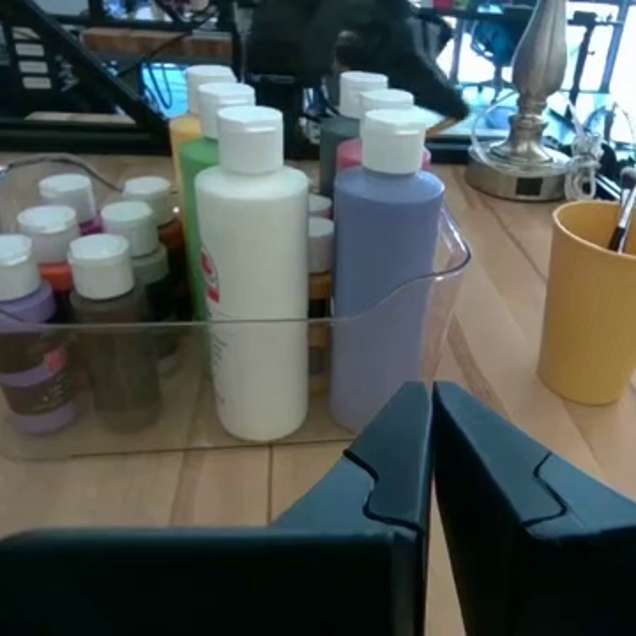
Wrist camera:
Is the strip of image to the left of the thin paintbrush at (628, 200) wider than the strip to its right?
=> yes
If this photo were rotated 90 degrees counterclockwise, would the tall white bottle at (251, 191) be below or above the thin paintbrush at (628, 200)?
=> below
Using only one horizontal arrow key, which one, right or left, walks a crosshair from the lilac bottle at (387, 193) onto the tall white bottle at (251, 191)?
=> left
